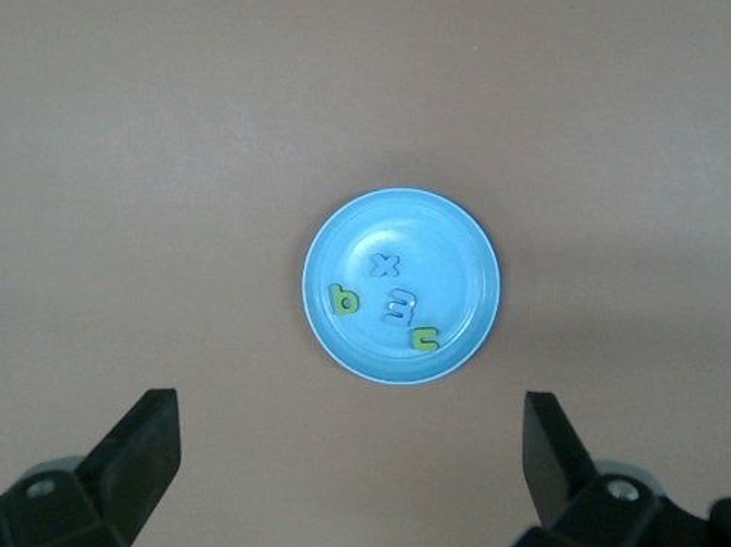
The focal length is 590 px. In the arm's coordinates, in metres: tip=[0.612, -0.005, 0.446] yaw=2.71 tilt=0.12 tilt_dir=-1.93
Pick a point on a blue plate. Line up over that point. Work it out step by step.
Blue plate: at (401, 273)
Going straight down, the gripper lands at: (383, 275)
Gap right in the picture ≈ 0.019 m
Gap up in the picture ≈ 0.002 m
Picture right, in the arm's axes = (cos(yaw), sin(yaw)) = (cos(2.71), sin(2.71)) = (-0.908, 0.418)
Picture up, in the arm's axes = (-sin(yaw), cos(yaw)) = (-0.418, -0.908)
Move = gap right * picture right + gap up * picture up = 0.019 * (-0.908, 0.418) + 0.002 * (-0.418, -0.908) = (-0.018, 0.006) m
New position = tip + move = (0.612, -0.005) + (-0.018, 0.006) = (0.594, 0.001) m
Distance to move = sqrt((-0.018)^2 + 0.006^2) = 0.019 m
Lined up before moving (within 0.02 m)? 0.019 < 0.02, so yes
